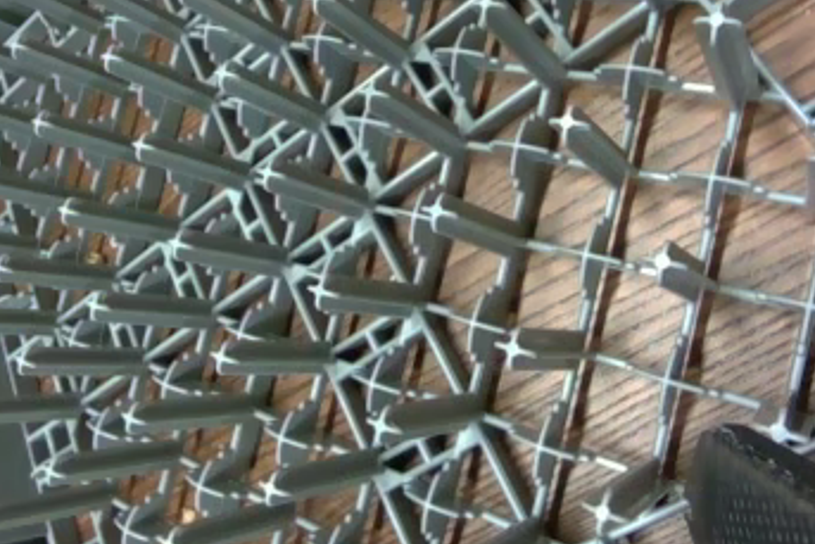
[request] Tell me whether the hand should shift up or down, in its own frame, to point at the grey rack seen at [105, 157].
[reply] down
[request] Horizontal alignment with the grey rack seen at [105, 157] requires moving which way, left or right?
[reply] left
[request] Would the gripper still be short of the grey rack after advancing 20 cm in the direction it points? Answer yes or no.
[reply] yes
